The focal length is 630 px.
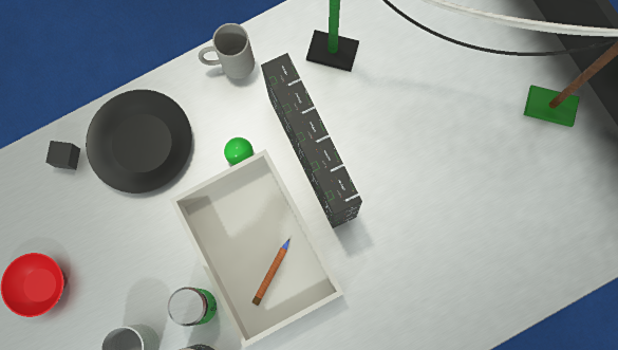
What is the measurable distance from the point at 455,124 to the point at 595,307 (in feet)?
2.938

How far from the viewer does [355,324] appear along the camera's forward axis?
3.871ft

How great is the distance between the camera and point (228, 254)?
1208 millimetres

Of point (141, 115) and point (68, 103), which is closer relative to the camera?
point (141, 115)

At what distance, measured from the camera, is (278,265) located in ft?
3.906

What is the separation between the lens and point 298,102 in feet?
3.531

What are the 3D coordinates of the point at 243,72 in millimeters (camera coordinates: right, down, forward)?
(-130, -203, 1257)

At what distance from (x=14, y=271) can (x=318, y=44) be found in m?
0.734

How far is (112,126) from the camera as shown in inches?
49.64

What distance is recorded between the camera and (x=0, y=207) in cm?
123.9

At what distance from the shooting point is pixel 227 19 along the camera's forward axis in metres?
2.009

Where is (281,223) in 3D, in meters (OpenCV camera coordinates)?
(-0.053, 0.094, 1.218)

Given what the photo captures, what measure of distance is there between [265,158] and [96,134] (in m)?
0.352

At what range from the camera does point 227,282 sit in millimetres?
1197

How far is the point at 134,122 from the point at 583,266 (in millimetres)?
910

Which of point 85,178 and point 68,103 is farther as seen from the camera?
point 68,103
